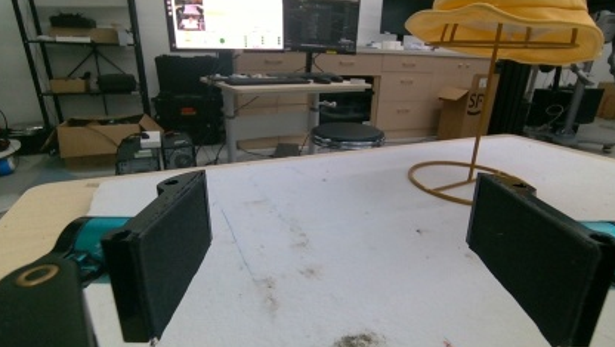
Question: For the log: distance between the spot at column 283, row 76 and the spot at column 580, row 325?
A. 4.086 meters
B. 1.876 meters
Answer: B. 1.876 meters

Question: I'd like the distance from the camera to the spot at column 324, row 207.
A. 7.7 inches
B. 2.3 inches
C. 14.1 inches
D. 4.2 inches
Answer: C. 14.1 inches

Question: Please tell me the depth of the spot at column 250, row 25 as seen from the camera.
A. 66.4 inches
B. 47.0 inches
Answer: A. 66.4 inches

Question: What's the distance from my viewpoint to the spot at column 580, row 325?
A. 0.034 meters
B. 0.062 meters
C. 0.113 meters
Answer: B. 0.062 meters

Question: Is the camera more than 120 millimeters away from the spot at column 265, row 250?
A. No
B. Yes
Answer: B. Yes

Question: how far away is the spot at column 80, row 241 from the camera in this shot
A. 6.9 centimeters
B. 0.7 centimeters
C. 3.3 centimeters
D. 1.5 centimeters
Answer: A. 6.9 centimeters

